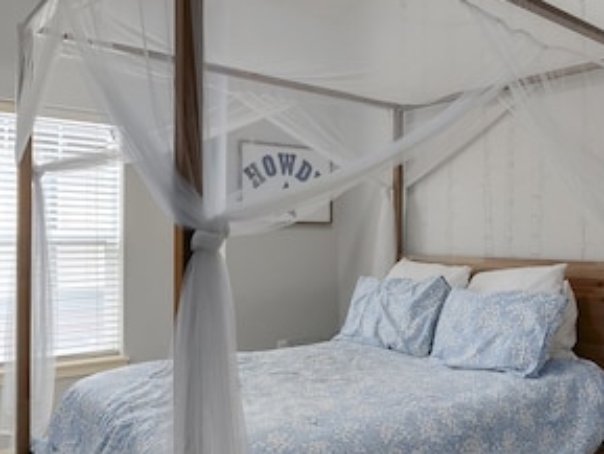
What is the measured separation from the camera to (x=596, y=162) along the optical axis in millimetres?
2595

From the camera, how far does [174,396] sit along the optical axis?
148cm

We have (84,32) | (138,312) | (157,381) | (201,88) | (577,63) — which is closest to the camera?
(201,88)

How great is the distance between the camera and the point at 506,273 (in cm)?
306

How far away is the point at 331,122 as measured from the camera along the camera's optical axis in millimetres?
2878

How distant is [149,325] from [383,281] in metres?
1.52

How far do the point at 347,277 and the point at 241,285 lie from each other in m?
0.76

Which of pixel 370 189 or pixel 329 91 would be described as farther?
pixel 370 189

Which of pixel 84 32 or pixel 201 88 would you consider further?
pixel 84 32

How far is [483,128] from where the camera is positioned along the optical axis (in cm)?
345

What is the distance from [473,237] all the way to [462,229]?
9 centimetres

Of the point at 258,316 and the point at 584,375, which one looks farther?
the point at 258,316

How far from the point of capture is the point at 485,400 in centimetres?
221

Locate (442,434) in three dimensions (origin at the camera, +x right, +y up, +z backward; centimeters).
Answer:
(47, -69, -203)

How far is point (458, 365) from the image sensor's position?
107 inches

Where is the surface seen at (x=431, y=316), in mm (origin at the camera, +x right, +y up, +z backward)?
(662, -455, -3080)

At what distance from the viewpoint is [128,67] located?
1.71m

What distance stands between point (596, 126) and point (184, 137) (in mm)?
2244

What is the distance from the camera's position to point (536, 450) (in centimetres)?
225

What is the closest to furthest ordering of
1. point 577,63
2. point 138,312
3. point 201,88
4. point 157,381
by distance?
1. point 201,88
2. point 157,381
3. point 577,63
4. point 138,312

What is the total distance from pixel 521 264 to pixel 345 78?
1382 mm

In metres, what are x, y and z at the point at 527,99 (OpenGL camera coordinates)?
(0.89, 0.50, -2.37)

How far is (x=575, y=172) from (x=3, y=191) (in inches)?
122
